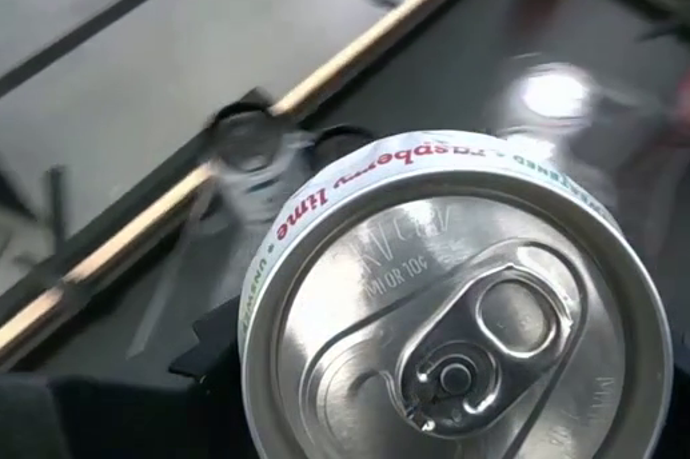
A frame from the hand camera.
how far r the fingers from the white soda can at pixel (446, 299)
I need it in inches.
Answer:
2.0 inches
